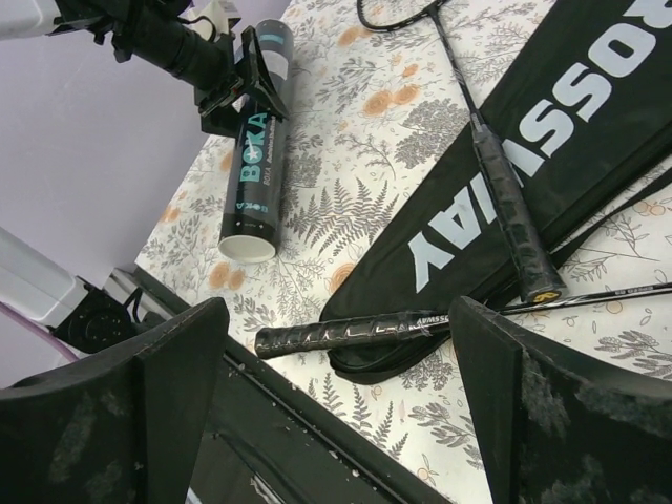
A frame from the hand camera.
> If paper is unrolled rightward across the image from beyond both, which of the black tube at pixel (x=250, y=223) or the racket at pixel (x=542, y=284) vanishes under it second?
The racket.
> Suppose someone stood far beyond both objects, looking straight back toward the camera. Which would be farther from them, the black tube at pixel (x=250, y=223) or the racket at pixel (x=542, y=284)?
The racket.
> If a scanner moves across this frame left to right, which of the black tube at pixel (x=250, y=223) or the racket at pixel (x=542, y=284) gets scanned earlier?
The black tube.
